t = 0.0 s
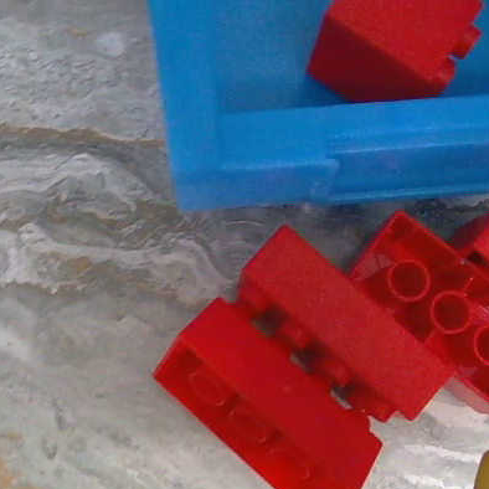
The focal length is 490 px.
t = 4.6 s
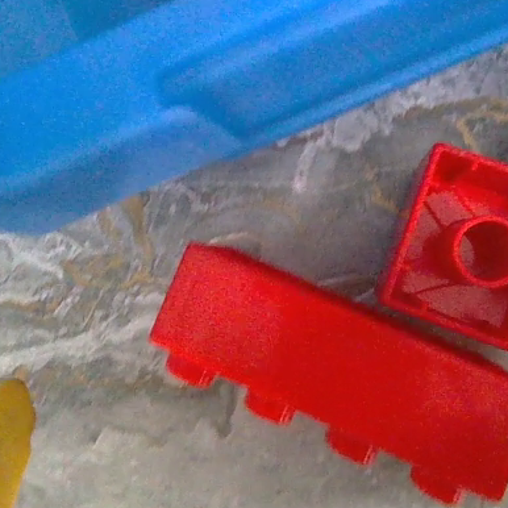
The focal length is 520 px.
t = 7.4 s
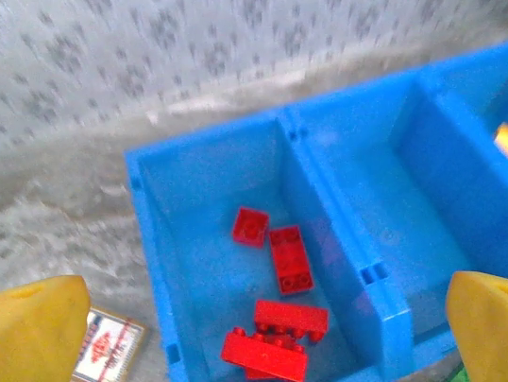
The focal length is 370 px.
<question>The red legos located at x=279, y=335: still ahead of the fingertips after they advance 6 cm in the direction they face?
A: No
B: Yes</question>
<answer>B</answer>
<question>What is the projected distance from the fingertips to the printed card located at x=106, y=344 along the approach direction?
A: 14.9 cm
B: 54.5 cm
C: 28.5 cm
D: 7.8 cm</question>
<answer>A</answer>
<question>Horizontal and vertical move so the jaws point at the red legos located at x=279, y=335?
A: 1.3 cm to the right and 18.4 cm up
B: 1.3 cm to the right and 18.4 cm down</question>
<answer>B</answer>
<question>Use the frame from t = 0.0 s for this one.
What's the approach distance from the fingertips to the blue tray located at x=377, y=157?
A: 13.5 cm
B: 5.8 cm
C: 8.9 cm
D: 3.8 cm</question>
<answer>B</answer>
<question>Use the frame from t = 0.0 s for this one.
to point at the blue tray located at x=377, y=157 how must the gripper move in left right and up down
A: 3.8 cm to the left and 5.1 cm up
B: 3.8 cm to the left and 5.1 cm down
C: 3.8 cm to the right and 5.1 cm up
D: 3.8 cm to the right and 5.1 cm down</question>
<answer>C</answer>
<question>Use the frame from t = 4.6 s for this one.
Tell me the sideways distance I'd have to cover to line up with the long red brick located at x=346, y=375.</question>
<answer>1.0 cm to the right</answer>
